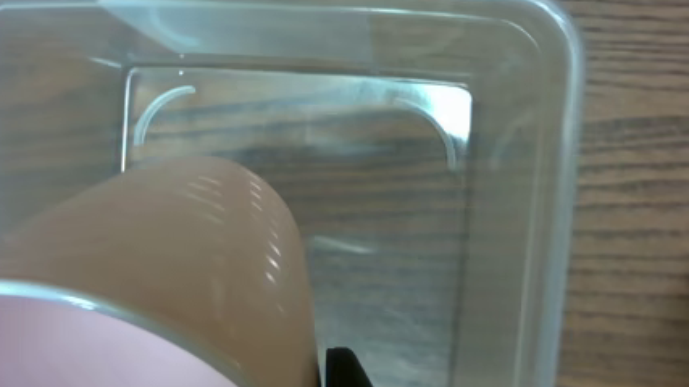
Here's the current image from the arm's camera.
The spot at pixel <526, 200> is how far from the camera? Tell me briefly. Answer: About 8.7 in from the camera.
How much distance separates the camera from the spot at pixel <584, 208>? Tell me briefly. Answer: Somewhere near 8.7 in.
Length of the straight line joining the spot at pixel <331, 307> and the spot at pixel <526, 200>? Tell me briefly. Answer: About 3.8 in apart.
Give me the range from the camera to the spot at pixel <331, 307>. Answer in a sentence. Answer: The spot at pixel <331, 307> sits about 9.3 in away.
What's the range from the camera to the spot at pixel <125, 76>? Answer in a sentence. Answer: The spot at pixel <125, 76> sits about 9.3 in away.
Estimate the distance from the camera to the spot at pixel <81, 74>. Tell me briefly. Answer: 8.6 in from the camera.
